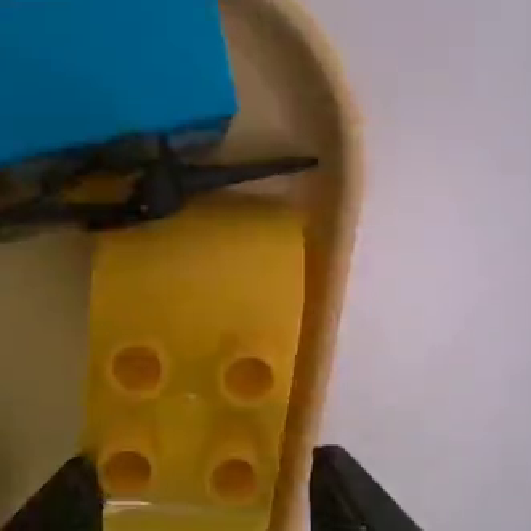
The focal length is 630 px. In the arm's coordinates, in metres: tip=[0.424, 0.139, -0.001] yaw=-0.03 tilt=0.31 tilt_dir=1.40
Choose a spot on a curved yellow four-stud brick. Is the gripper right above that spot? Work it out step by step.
Curved yellow four-stud brick: pixel (196, 350)
Spot straight below the gripper: (209, 484)
Error right in the image ≈ -0.002 m
Error up in the image ≈ 0.021 m
Image right, in the arm's axes = (cos(yaw), sin(yaw)) = (cos(-0.03), sin(-0.03)) = (1.000, -0.030)
Image up, in the arm's axes = (-sin(yaw), cos(yaw)) = (0.030, 1.000)
Move = error right · image right + error up · image up = -0.002 · (1.000, -0.030) + 0.021 · (0.030, 1.000) = (-0.001, 0.021) m
Goal = tip + move = (0.424, 0.139) + (-0.001, 0.021) = (0.423, 0.160) m
Length of the move = √((-0.001)² + 0.021²) = 0.021 m
Lined up (within 0.02 m)? 0.021 ≥ 0.02, so no
